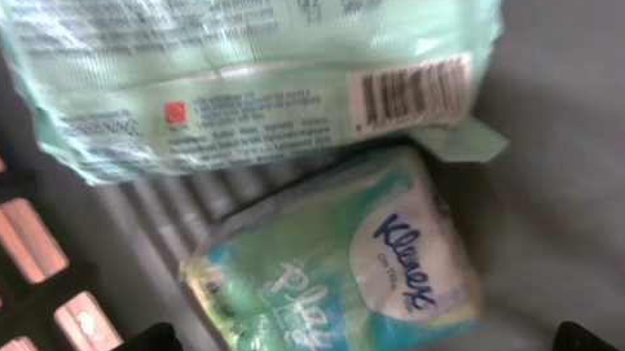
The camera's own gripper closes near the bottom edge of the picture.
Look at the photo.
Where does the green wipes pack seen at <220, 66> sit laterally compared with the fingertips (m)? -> 0.029 meters to the left.
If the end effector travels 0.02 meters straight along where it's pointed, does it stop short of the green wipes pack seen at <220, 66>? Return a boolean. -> True
